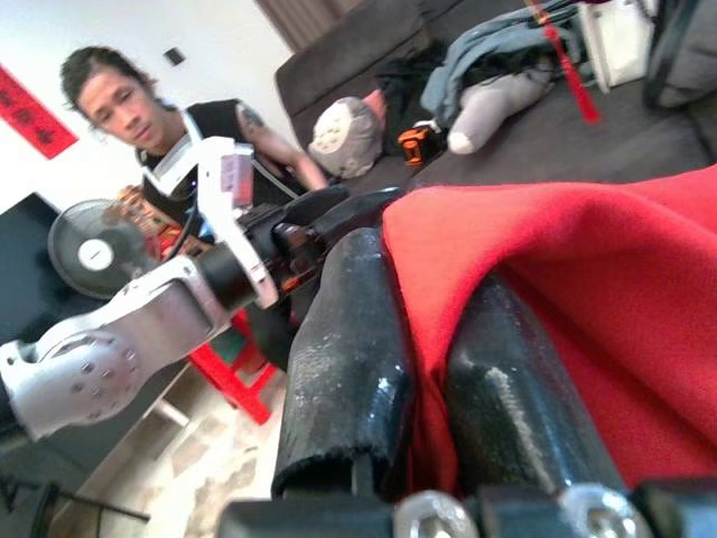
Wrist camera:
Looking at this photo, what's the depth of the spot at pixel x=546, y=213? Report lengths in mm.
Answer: 64mm
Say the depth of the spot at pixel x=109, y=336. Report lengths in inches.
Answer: 10in
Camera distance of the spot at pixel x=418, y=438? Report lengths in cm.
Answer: 6cm
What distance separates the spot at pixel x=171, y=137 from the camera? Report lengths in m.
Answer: 1.21m
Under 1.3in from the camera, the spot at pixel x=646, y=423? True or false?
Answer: False
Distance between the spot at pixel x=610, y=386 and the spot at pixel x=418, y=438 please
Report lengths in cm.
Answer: 4cm
